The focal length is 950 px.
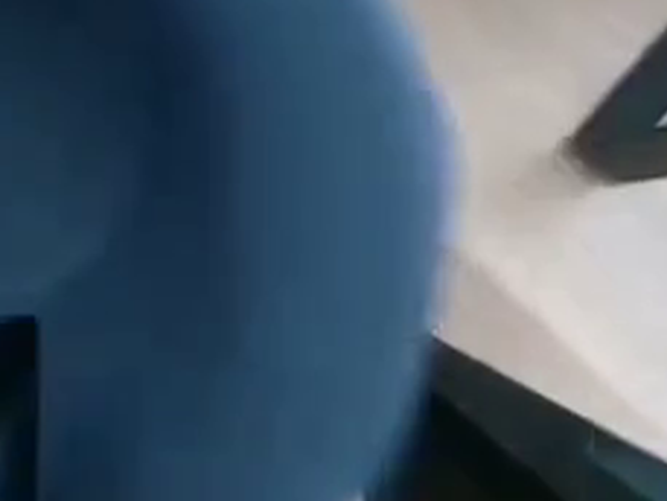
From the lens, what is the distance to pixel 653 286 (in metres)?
0.208

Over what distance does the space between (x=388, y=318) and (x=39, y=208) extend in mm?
87

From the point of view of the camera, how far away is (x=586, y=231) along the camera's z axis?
0.204 metres

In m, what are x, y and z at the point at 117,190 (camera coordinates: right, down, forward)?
(-0.038, -0.011, 0.167)

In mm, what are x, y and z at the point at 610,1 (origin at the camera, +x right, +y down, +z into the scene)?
(54, -50, 206)

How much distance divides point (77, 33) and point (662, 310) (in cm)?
12.7

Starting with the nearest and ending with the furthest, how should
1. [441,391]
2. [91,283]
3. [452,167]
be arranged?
1. [441,391]
2. [91,283]
3. [452,167]

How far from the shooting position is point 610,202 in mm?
206

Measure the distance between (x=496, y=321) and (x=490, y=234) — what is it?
0.67 inches

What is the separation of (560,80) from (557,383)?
60mm

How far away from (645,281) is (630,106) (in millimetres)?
35

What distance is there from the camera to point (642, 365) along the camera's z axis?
0.207 meters

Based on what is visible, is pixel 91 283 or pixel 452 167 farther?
pixel 452 167

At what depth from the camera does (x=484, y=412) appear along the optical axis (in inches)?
3.31

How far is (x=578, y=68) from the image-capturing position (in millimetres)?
204

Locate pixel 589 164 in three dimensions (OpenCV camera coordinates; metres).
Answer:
(0.049, -0.017, 0.204)

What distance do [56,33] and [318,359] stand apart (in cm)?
8.9

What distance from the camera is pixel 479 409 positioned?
0.275ft

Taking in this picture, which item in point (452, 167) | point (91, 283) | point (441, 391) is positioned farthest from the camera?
point (452, 167)

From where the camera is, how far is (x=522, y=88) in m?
0.201

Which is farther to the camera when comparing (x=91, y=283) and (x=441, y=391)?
(x=91, y=283)

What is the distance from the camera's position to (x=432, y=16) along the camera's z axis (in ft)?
0.642
